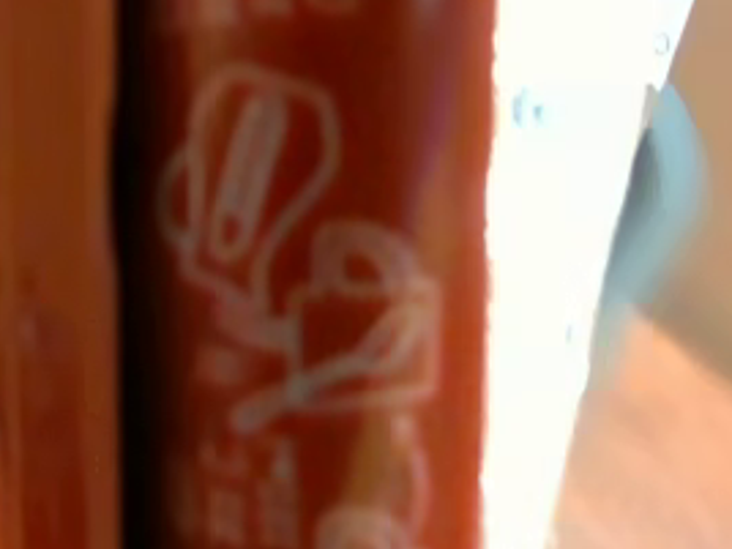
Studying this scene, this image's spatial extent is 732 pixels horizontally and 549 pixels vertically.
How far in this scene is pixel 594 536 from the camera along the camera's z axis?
561 mm

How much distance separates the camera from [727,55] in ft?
1.66

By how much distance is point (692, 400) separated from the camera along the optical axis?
0.63 meters

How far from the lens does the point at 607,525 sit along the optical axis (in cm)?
56.7

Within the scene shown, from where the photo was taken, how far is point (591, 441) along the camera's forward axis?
1.945ft

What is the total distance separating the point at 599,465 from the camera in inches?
23.05

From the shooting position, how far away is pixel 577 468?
57.9 cm

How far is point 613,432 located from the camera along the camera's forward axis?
602mm
